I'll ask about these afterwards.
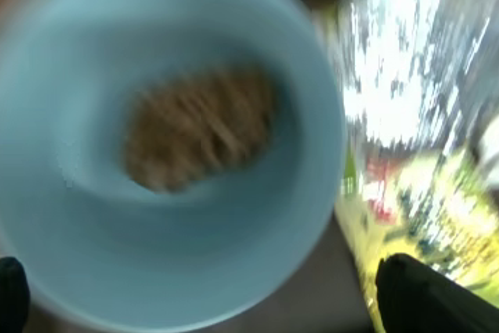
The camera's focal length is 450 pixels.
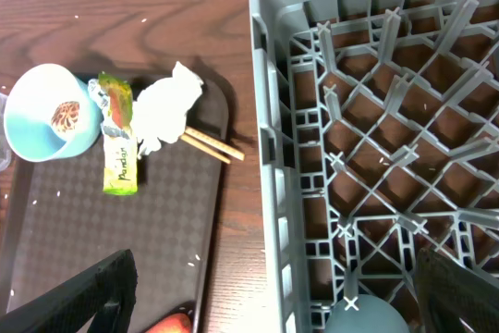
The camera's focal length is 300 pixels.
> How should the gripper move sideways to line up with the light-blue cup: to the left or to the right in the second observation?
left
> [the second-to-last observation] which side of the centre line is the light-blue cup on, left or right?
left
